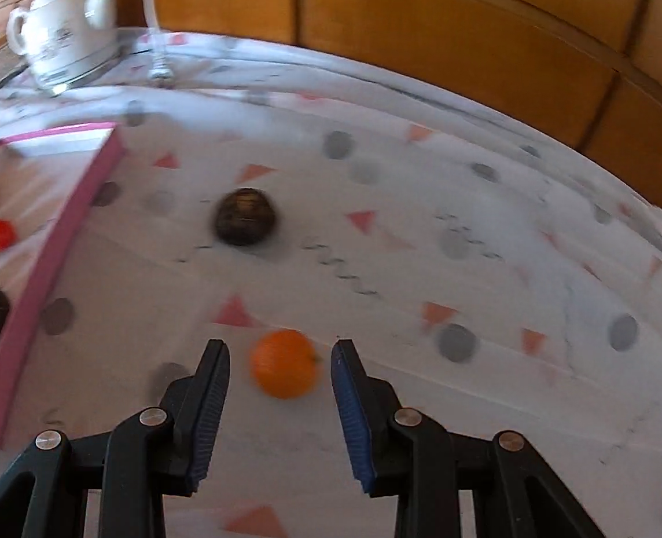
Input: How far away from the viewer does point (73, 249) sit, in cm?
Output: 22.7 centimeters
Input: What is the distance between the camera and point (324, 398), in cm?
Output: 20.2 centimeters
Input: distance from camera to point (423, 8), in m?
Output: 0.306 meters
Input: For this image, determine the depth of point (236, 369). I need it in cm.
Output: 20.3 centimeters
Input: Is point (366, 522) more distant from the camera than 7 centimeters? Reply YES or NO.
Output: YES
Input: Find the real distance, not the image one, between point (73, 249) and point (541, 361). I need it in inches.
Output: 14.6 inches
